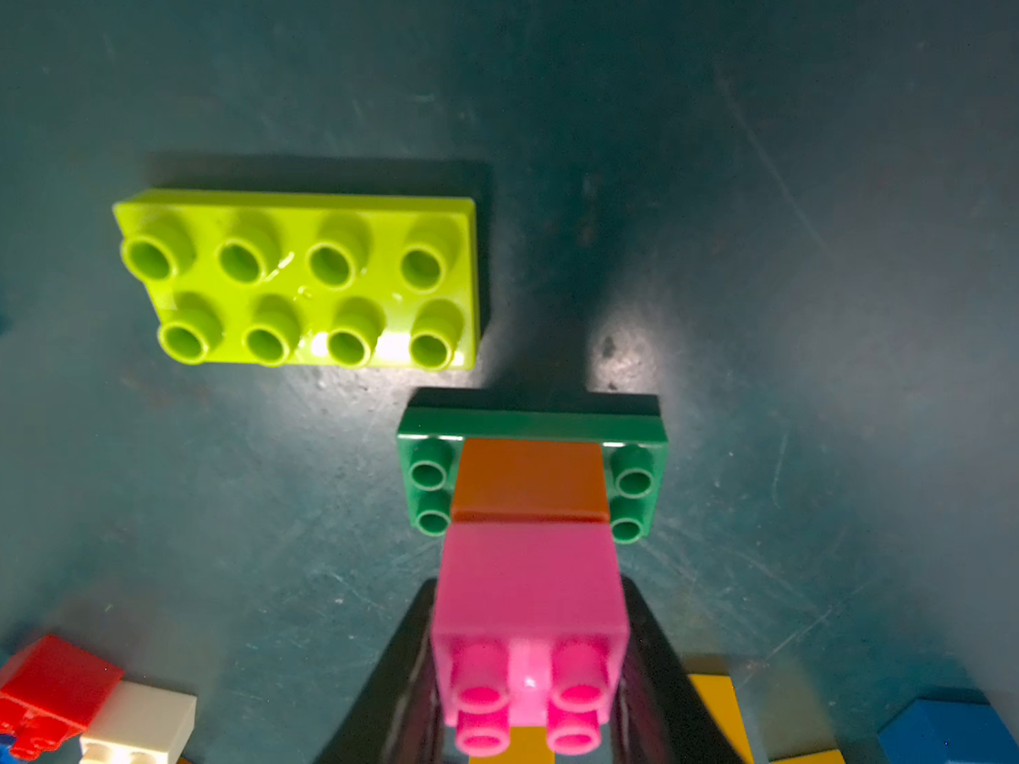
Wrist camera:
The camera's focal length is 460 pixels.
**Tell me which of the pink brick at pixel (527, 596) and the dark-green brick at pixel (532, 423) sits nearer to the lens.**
the pink brick

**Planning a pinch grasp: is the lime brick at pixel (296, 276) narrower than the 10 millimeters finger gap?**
no

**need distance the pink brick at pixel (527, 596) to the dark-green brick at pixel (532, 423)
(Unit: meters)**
about 0.039 meters

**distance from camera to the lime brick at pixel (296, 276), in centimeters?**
about 8.8 centimeters

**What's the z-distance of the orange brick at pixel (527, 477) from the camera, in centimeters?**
about 9.8 centimeters

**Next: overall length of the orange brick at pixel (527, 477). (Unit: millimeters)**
about 31 millimeters

